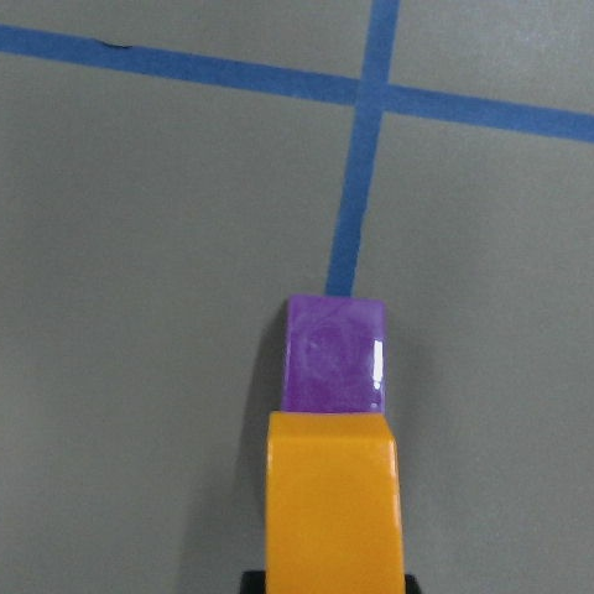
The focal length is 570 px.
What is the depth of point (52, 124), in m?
0.208
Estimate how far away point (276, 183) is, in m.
0.205
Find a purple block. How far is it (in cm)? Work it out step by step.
Pixel: (334, 333)
Endpoints: (286, 353), (382, 357)
Size in the image = sqrt((382 - 286)^2 + (357 - 353)^2) = 96 px
Actual size ≈ 3.0 cm
Depth = focal length * actual size / size in the image = 570 * 3.0 / 96 = 17.8 cm
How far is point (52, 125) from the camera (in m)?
0.208
